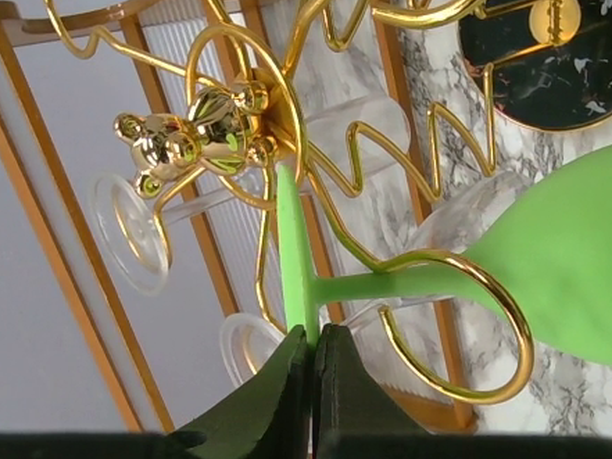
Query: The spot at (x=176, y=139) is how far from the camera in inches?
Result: Approximately 7.1 inches.
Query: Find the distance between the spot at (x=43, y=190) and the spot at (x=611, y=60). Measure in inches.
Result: roughly 16.5 inches
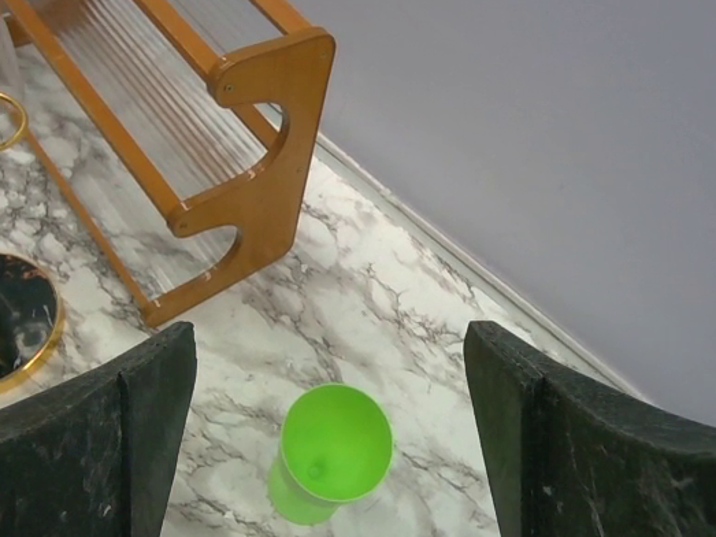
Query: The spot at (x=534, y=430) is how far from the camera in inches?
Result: Approximately 3.8 inches.
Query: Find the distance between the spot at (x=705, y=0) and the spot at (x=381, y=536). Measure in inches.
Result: roughly 20.7 inches
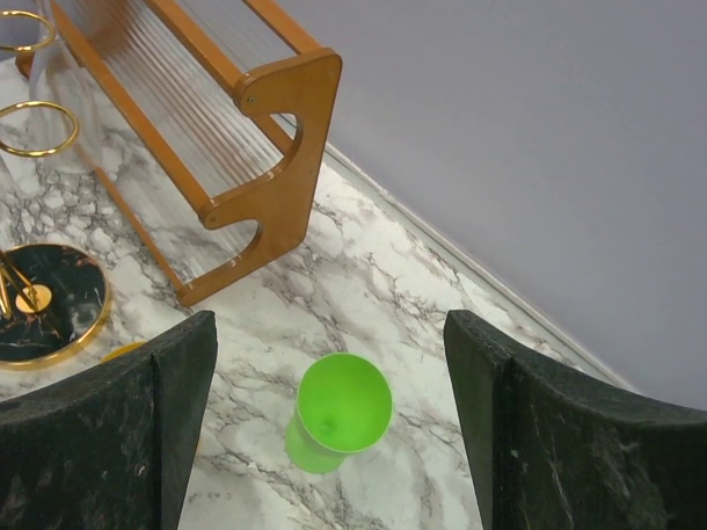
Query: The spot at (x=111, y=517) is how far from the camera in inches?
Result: Approximately 3.2 inches.
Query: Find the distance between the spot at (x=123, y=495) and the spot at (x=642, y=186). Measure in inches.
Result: roughly 21.6 inches
